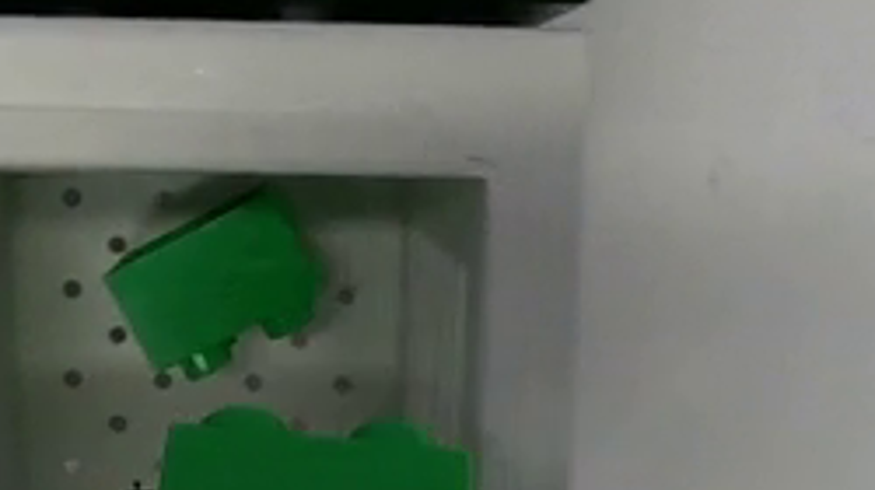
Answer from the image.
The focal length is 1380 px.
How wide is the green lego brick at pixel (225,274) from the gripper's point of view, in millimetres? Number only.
20
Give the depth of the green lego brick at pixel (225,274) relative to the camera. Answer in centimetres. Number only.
22.9
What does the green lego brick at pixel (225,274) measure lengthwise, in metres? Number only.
0.032
